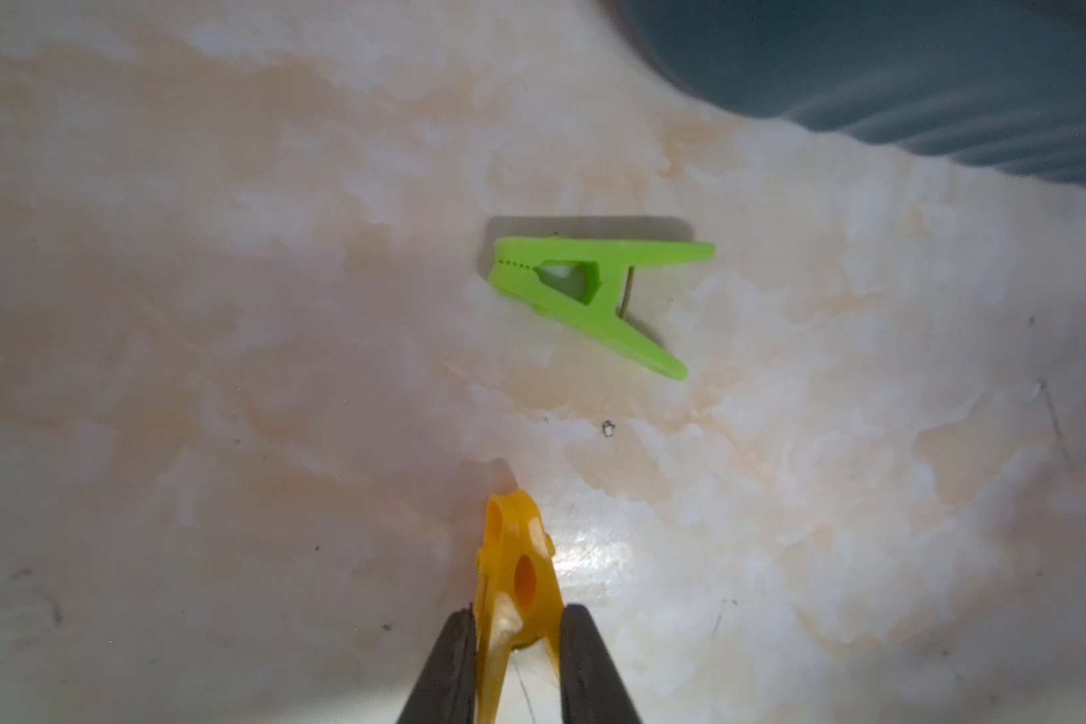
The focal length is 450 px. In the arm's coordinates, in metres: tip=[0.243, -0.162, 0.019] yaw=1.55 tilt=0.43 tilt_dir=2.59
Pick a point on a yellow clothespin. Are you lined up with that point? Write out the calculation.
Yellow clothespin: pixel (516, 554)
Spot straight below the gripper: (509, 641)
Gap right in the picture ~ 0.001 m
Gap up in the picture ~ 0.019 m
Picture right, in the arm's axes = (cos(yaw), sin(yaw)) = (cos(1.55), sin(1.55)) = (0.021, 1.000)
Picture up, in the arm's axes = (-sin(yaw), cos(yaw)) = (-1.000, 0.021)
Move = gap right * picture right + gap up * picture up = 0.001 * (0.021, 1.000) + 0.019 * (-1.000, 0.021) = (-0.019, 0.001) m
New position = tip + move = (0.243, -0.162) + (-0.019, 0.001) = (0.224, -0.161) m
Distance to move = sqrt((-0.019)**2 + 0.001**2) = 0.019 m
Lined up (within 0.02 m)? 0.019 < 0.02, so yes
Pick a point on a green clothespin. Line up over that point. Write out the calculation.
Green clothespin: pixel (586, 292)
Spot straight below the gripper: (509, 641)
Gap right in the picture ~ 0.019 m
Gap up in the picture ~ 0.069 m
Picture right, in the arm's axes = (cos(yaw), sin(yaw)) = (cos(1.55), sin(1.55)) = (0.021, 1.000)
Picture up, in the arm's axes = (-sin(yaw), cos(yaw)) = (-1.000, 0.021)
Move = gap right * picture right + gap up * picture up = 0.019 * (0.021, 1.000) + 0.069 * (-1.000, 0.021) = (-0.069, 0.020) m
New position = tip + move = (0.243, -0.162) + (-0.069, 0.020) = (0.174, -0.142) m
Distance to move = sqrt((-0.069)**2 + 0.020**2) = 0.072 m
Already lined up (within 0.02 m)? 0.072 >= 0.02, so no
